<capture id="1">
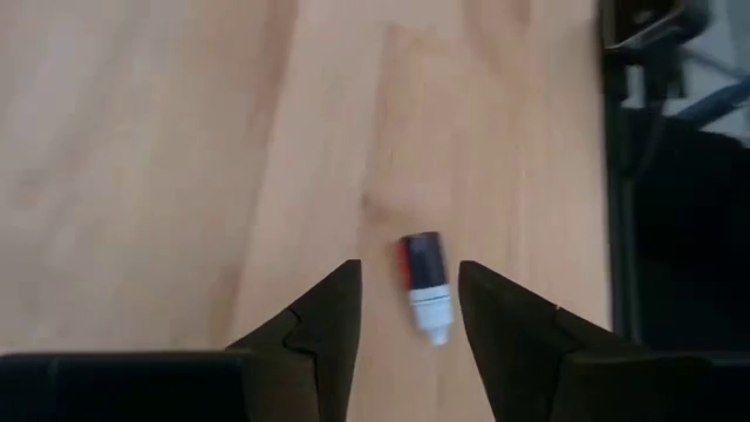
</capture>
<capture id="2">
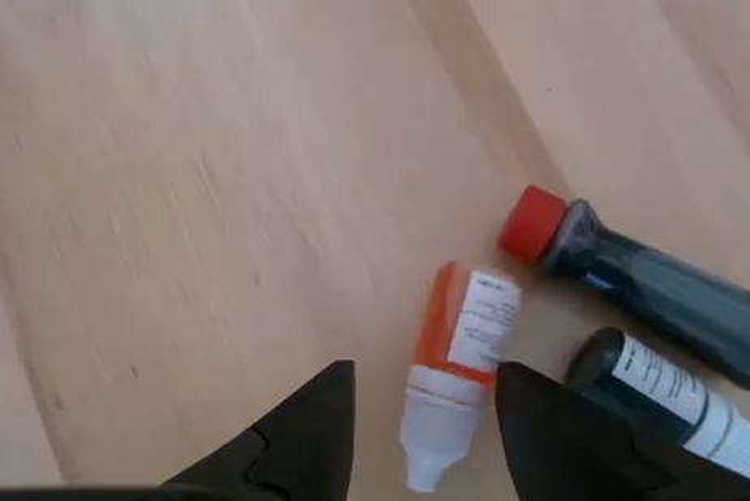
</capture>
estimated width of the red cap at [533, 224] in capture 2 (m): 0.01
